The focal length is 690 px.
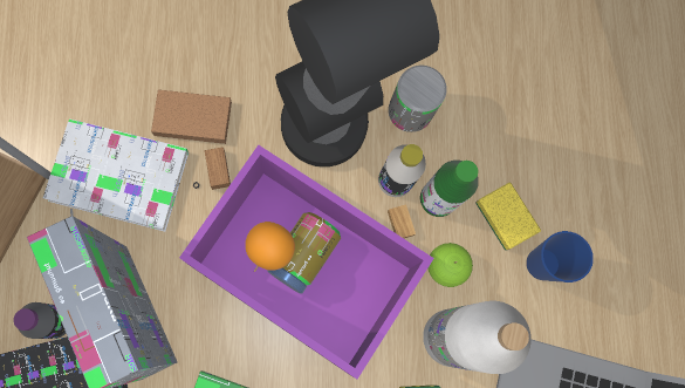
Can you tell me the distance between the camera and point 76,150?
3.525 ft

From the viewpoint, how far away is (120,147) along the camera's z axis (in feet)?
3.546

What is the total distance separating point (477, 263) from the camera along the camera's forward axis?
43.68 inches

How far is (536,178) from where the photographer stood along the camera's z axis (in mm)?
1146

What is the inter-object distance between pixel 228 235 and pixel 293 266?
0.137 m

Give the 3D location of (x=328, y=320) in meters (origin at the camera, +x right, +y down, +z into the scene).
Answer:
(-0.022, 0.197, 1.070)

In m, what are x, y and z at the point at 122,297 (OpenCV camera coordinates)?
(-0.284, 0.133, 0.866)

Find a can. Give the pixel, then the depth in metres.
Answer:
(417, 97), 1.043 metres

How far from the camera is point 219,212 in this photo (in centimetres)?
97.6

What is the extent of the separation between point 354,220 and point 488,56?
1.273 ft

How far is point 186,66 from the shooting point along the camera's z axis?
3.754 ft

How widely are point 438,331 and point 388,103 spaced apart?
391 millimetres

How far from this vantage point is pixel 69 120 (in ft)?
3.556

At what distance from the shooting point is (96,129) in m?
1.084

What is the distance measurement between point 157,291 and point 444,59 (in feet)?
1.995
